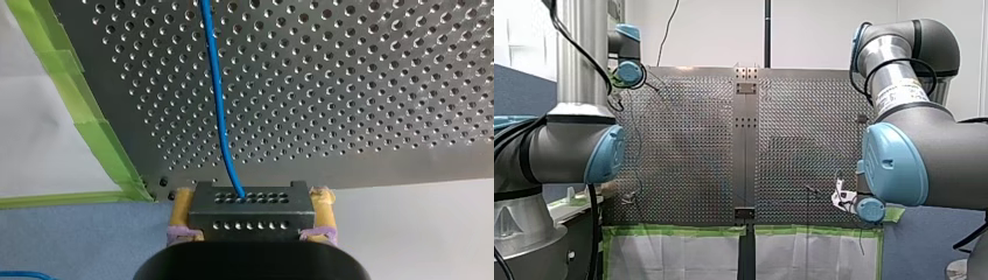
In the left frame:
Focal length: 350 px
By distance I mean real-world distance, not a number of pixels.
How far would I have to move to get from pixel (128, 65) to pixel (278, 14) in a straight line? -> 0.162m.
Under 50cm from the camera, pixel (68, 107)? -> Yes.
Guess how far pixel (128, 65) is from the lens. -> 0.362m.
